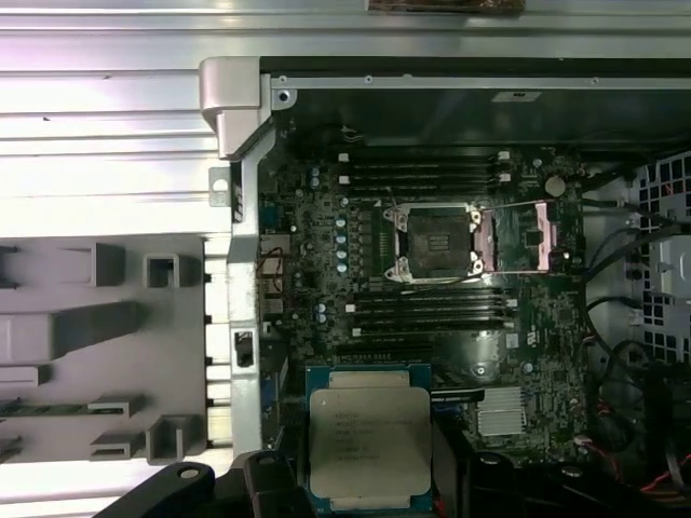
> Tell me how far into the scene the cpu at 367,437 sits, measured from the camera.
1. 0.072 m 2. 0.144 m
2. 0.144 m
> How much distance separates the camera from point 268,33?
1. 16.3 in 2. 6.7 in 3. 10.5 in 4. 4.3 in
1. 16.3 in
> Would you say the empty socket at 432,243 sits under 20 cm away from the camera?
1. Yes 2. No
2. No
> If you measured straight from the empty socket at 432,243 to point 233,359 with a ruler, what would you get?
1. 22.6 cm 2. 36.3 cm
1. 22.6 cm
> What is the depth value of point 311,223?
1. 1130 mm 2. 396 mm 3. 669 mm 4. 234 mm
2. 396 mm
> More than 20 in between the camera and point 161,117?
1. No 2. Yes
1. No
